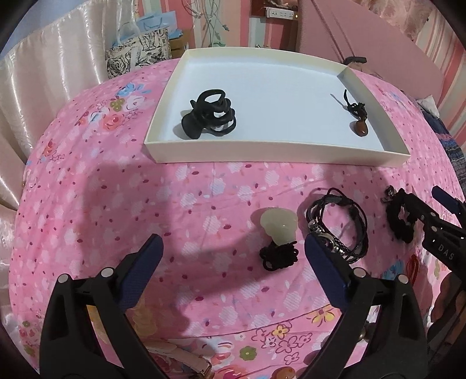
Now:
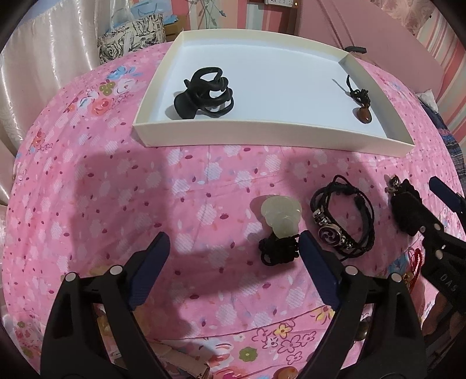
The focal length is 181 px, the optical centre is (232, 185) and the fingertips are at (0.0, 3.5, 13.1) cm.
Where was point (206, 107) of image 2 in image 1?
[210, 126]
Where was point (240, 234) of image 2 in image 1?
[241, 242]
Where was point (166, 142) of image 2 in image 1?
[174, 159]
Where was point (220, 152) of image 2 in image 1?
[224, 168]
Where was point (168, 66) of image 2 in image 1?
[175, 85]
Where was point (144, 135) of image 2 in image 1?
[154, 151]
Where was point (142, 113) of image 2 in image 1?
[152, 132]
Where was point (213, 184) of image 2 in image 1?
[217, 198]
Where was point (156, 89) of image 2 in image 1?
[165, 108]
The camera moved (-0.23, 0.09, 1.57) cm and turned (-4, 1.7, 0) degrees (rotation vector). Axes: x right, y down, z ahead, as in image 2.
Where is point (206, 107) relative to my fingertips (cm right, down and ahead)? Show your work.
Match in image 1: (210, 126)
Lens distortion: small
Without the rotation = (210, 126) rotated by (4, -1.7, 0) degrees = (204, 111)
Shift in y = 111 - 107 = 4 px, too small to triangulate
Depth by eye ≈ 16.4 cm
Right of the camera ≈ -2.6 cm
Down from the camera ≈ -7.7 cm
Offset = (right, down, depth) - fingertips = (-2.6, -7.7, 16.4) - (0.0, 3.5, 13.1) = (-2.6, -11.2, 3.3) cm
Would the fingertips close on that exact spot? no
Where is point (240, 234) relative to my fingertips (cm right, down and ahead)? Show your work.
Match in image 1: (241, 242)
Lens distortion: small
Without the rotation = (241, 242) rotated by (4, -1.7, 0) degrees = (235, 228)
Shift in y = 228 - 234 = -6 px, too small to triangulate
Depth by eye ≈ 12.7 cm
Right of the camera = (x - centre x) * depth / focal length = (240 - 232) * 12.7 / 181 = 0.6 cm
Down from the camera = (y - centre y) * depth / focal length = (234 - 185) * 12.7 / 181 = 3.4 cm
Offset = (right, down, depth) - fingertips = (0.6, 3.4, 12.7) - (0.0, 3.5, 13.1) = (0.6, -0.1, -0.4) cm
Would the fingertips close on that exact spot? yes
